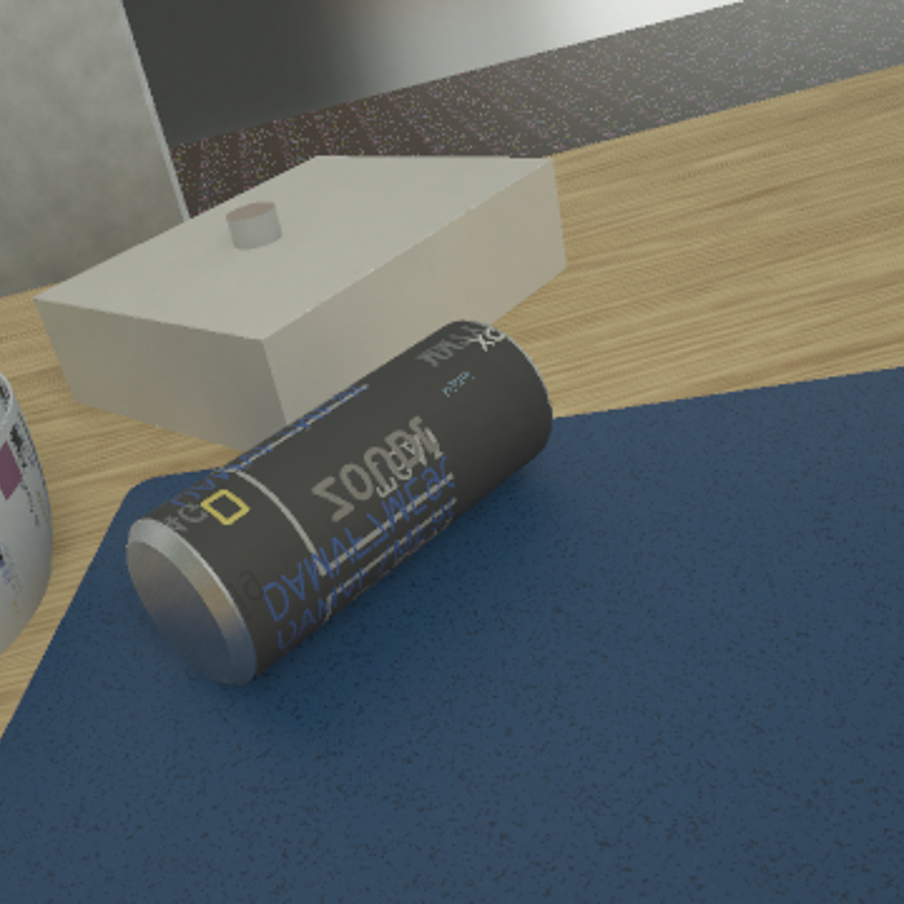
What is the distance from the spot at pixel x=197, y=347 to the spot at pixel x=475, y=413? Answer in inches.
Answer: 5.1
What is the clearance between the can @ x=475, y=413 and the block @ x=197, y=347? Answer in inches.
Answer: 1.5
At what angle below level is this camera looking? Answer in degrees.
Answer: 31
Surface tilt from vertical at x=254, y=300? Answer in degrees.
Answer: 90
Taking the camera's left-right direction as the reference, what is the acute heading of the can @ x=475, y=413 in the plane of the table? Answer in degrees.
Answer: 48
